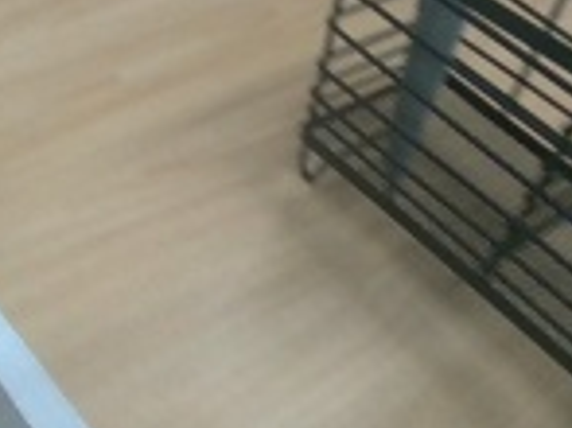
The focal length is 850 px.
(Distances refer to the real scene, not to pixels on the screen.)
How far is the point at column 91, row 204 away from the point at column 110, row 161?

2.5 cm.

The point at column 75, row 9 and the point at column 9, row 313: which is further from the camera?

The point at column 75, row 9.

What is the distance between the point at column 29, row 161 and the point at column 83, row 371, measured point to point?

10.4 cm.

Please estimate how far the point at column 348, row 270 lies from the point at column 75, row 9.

19.8 cm.

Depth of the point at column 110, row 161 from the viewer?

35.0 cm.

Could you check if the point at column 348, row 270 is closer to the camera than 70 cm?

Yes.

